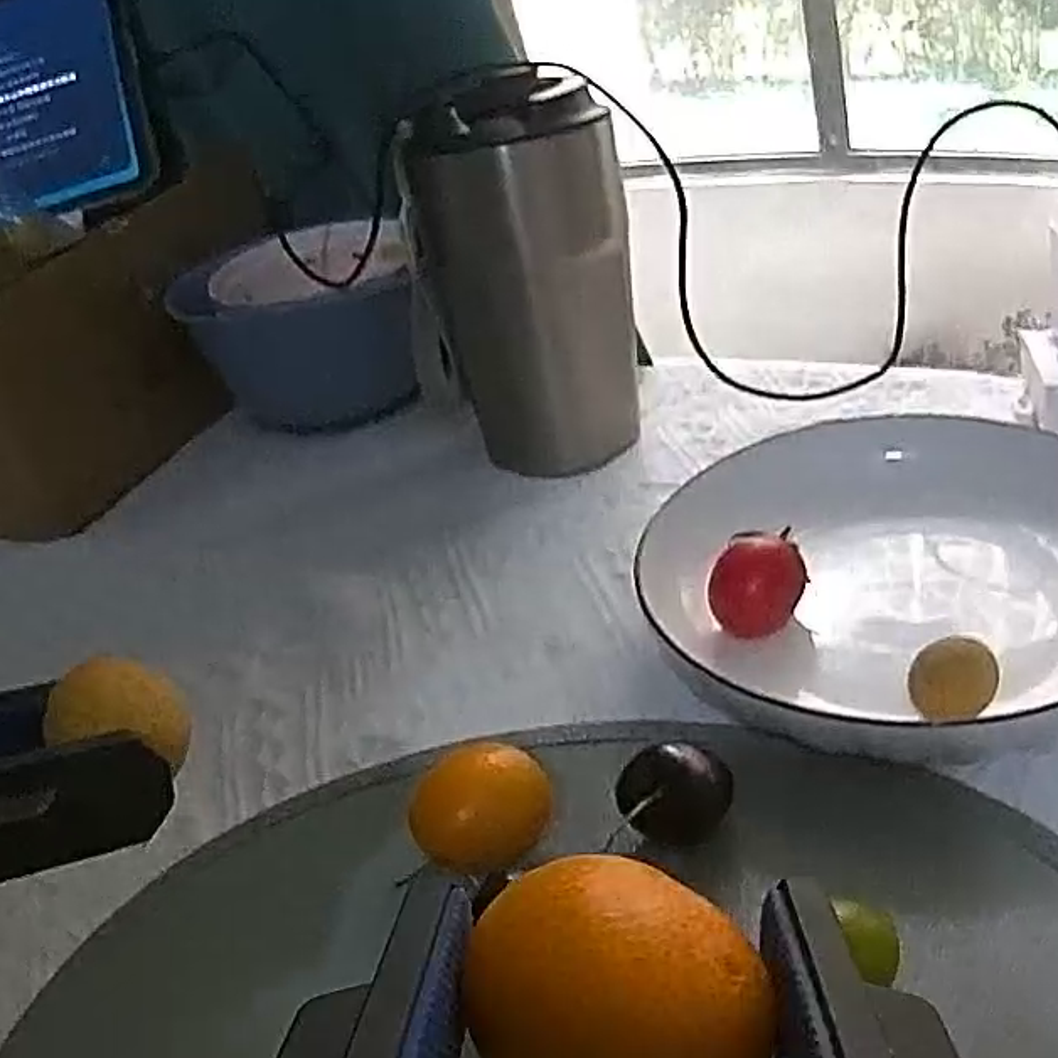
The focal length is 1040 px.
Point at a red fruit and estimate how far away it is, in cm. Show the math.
Position in the image: (758, 587)
Endpoints: (756, 532), (760, 638)
Size in pixels = sqrt((760 - 756)^2 + (638 - 532)^2) = 106 px
True size ≈ 3.3 cm
Depth = focal length * true size / size in pixels = 1040 * 3.3 / 106 = 32.4 cm
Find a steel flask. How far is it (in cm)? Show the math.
Position in the image: (536, 292)
Endpoints: (424, 286), (631, 259)
Size in pixels = sqrt((631 - 424)^2 + (286 - 259)^2) = 209 px
True size ≈ 8.6 cm
Depth = focal length * true size / size in pixels = 1040 * 8.6 / 209 = 42.8 cm
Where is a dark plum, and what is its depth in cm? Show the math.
Position in the image: (674, 792)
Endpoints: (614, 795), (733, 795)
Size in pixels = 733 - 614 = 119 px
True size ≈ 3.0 cm
Depth = focal length * true size / size in pixels = 1040 * 3.0 / 119 = 26.2 cm
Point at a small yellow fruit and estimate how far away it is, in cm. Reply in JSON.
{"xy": [952, 674], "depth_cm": 26.8}
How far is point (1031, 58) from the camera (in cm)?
155.9
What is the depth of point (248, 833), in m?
0.29
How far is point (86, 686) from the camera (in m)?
0.16
